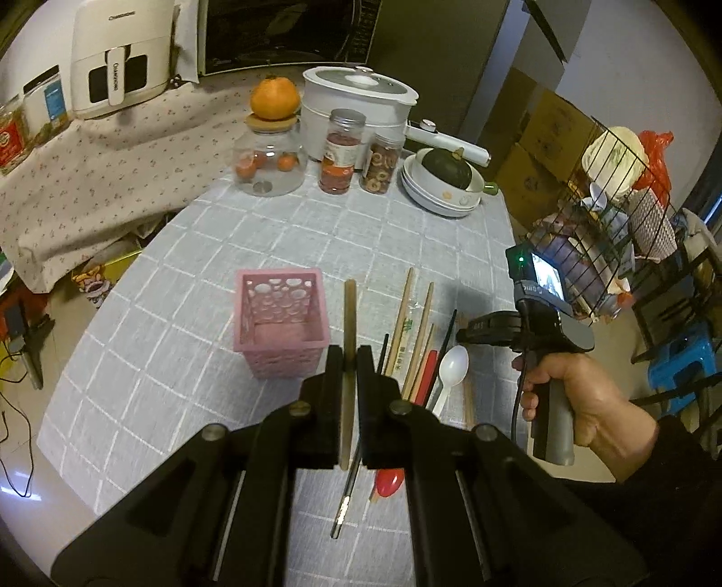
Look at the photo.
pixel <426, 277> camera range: 41.0 cm.
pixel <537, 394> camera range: 19.6 cm.
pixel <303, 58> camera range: 48.1 cm.
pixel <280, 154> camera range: 40.8 cm.
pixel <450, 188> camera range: 44.8 cm.
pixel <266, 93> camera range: 32.7 cm.
